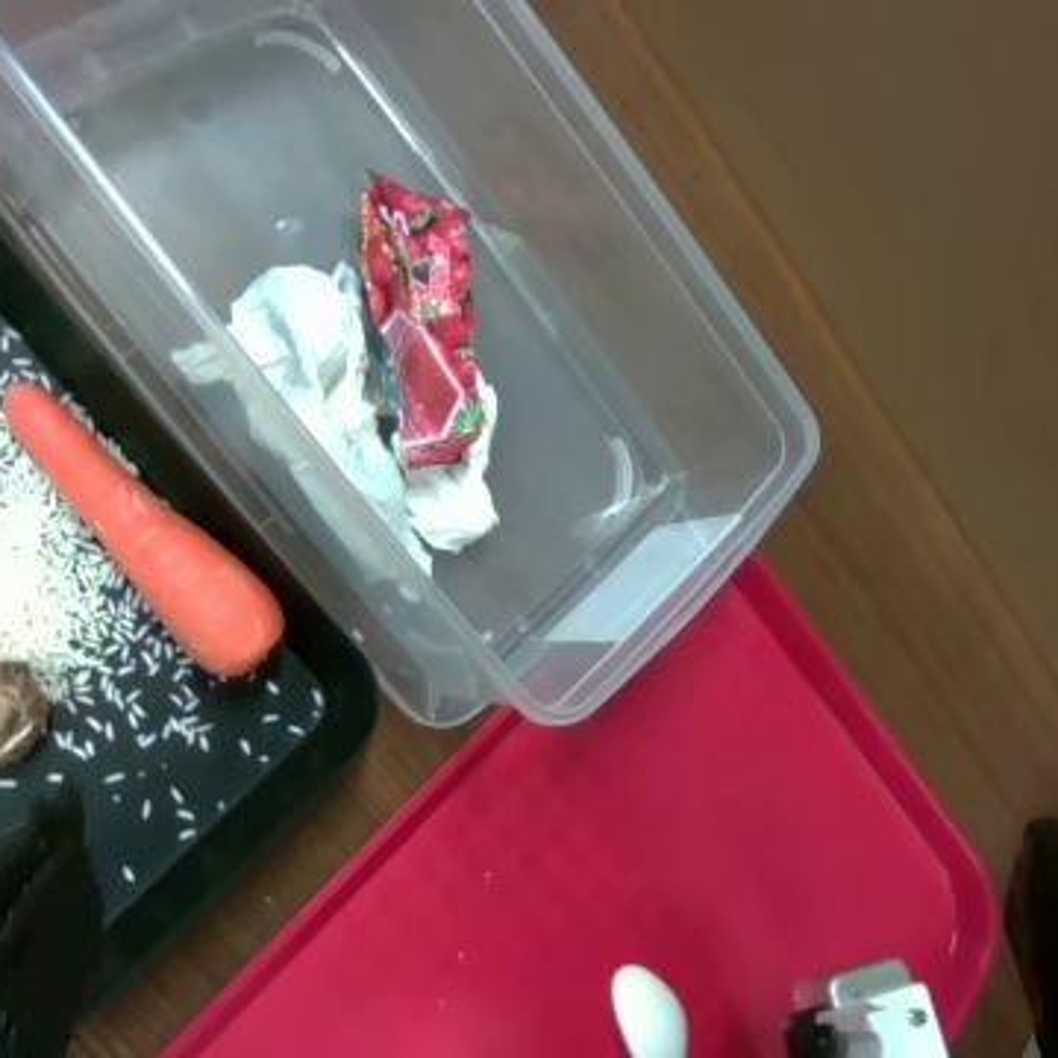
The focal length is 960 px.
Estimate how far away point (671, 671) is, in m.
0.47
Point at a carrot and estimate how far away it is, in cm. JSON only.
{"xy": [216, 606], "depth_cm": 34.4}
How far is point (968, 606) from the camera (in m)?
0.58
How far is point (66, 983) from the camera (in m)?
0.09
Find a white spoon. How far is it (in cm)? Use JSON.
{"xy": [648, 1009], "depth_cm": 42.7}
